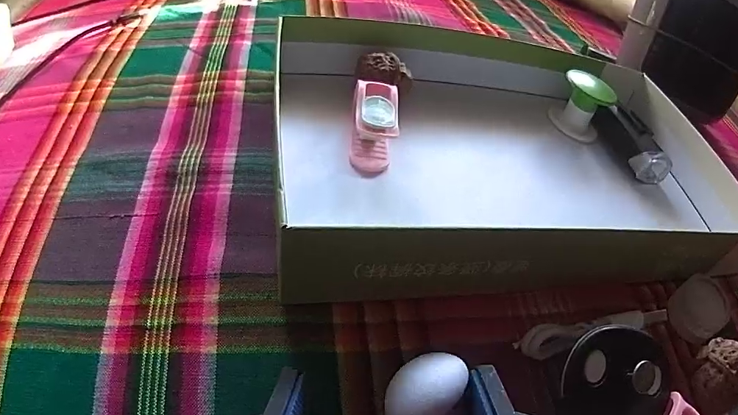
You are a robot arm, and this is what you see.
How far is the plaid cloth near (65,308) located from the pink clip near (376,99)?

14.5 cm or so.

For a two-finger grasp, how wide is the pink clip near (376,99)?

It measures about 1.8 cm.

Which one is deeper in the image, the pink clip near (376,99) or the plaid cloth near (65,308)?

It's the pink clip.

